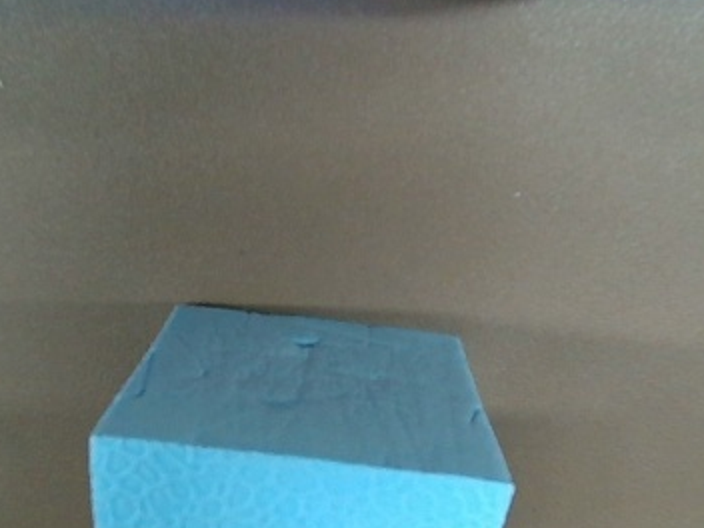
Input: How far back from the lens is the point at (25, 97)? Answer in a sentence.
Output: From where the picture was taken, the point at (25, 97) is about 5.9 in away.
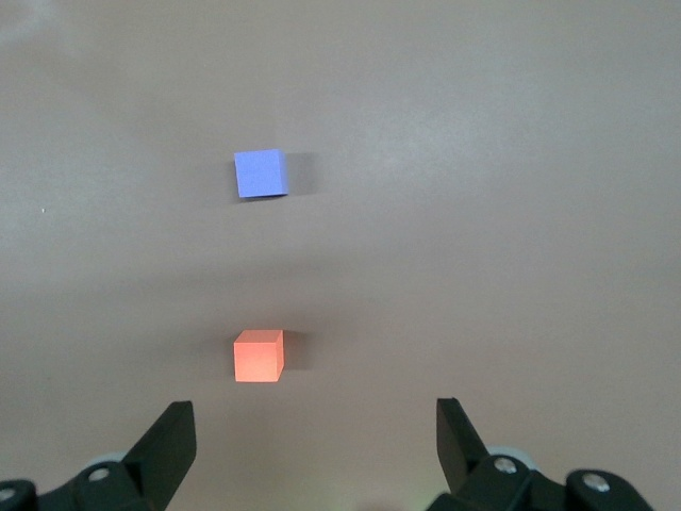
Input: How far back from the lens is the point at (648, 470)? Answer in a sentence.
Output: From where the picture was taken, the point at (648, 470) is about 26.6 in away.
